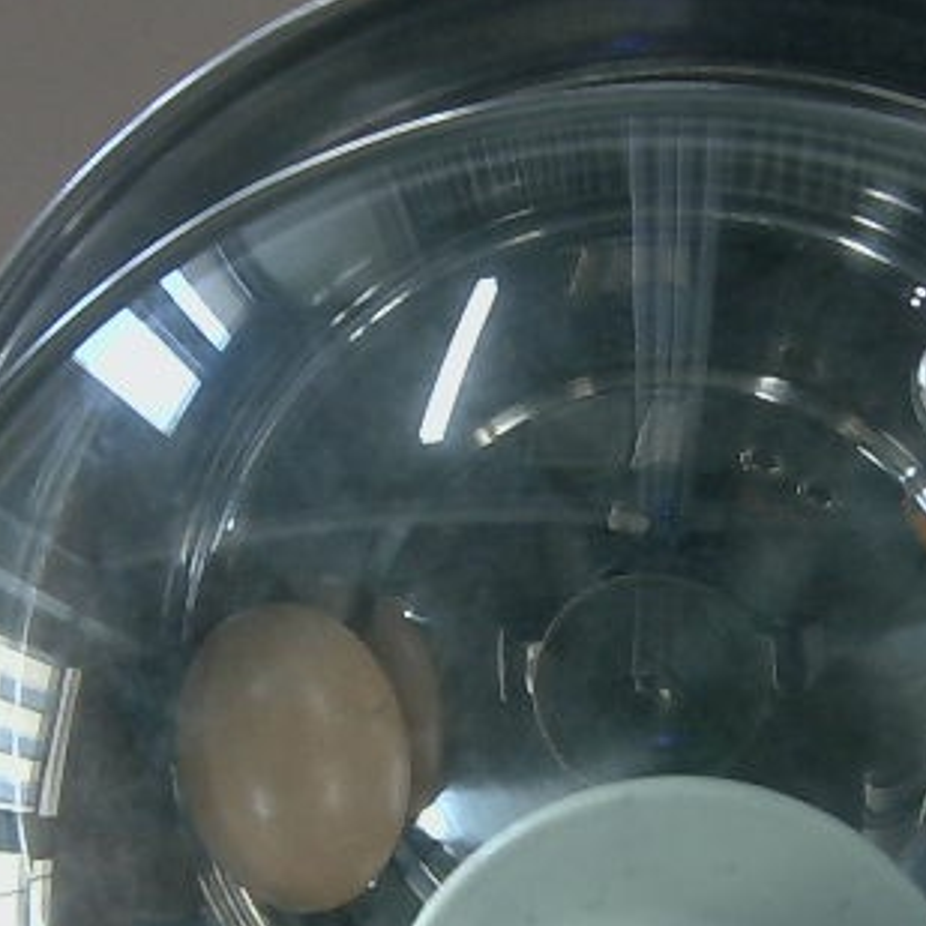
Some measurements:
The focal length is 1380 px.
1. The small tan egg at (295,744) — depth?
Roughly 24.9 cm.
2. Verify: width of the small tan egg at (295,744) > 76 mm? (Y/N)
N.
